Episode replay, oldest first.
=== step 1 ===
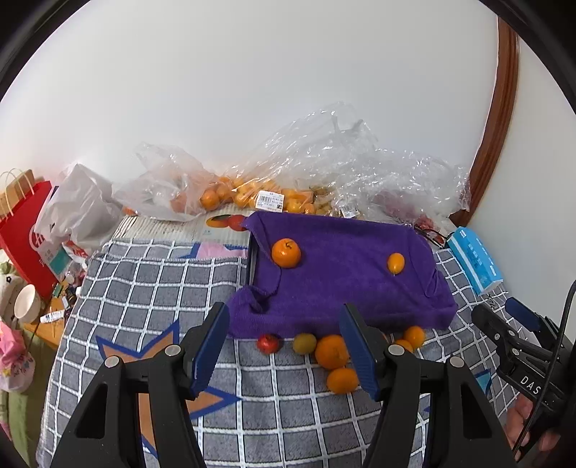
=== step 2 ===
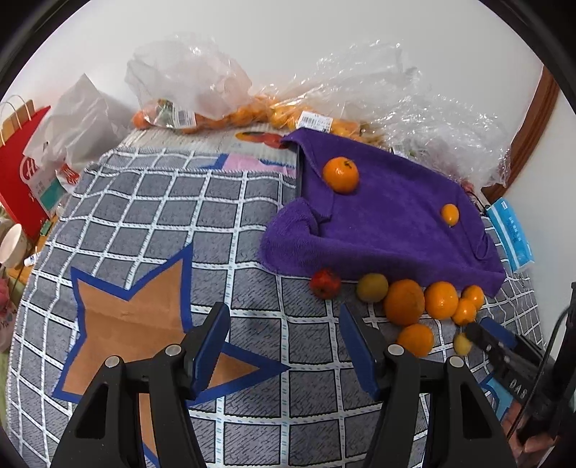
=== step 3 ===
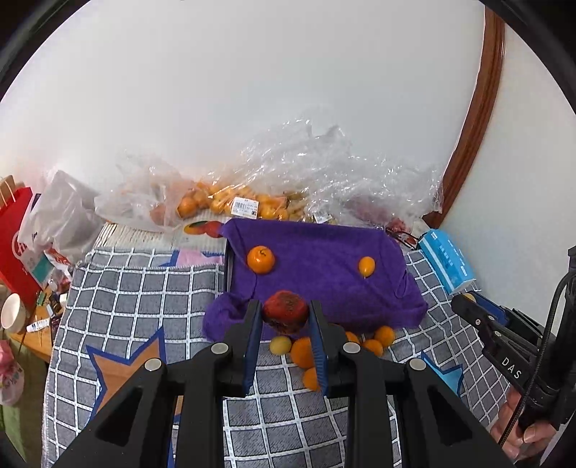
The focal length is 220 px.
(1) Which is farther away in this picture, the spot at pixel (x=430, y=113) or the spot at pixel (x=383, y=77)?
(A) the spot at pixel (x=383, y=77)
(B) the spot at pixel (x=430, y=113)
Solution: B
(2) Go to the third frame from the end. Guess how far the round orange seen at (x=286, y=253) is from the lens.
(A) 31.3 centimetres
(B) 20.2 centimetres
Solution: A
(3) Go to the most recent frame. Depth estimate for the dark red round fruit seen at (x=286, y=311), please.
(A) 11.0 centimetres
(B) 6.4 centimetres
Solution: A
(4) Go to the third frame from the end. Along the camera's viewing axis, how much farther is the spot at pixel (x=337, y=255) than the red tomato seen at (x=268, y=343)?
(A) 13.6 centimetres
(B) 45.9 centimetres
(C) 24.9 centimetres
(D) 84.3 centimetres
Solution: A
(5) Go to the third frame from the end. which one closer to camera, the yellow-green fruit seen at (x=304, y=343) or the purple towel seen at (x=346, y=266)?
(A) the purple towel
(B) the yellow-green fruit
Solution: B
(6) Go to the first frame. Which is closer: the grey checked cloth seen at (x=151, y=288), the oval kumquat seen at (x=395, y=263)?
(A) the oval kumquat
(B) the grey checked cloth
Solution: B
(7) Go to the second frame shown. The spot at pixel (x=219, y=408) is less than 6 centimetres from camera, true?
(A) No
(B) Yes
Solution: A
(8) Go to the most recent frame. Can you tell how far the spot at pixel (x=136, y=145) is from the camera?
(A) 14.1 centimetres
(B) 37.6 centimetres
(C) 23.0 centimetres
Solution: B
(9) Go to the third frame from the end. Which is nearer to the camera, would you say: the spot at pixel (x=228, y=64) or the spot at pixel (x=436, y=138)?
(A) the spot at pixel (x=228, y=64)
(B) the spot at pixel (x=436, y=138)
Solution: A
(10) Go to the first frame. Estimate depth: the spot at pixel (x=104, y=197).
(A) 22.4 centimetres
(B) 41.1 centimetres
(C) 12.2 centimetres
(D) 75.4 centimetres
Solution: B
